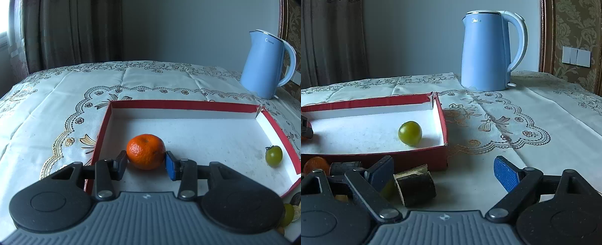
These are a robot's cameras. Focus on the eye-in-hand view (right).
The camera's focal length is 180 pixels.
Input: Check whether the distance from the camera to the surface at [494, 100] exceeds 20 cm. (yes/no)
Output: Yes.
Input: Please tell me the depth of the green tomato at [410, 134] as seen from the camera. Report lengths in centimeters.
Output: 24.9 cm.
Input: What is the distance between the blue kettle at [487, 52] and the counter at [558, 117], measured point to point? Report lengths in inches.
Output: 9.9 in.
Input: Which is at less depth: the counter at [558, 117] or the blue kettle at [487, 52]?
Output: The counter.
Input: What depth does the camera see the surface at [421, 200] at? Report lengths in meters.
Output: 0.162 m.
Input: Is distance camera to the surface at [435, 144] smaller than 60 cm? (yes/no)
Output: Yes.
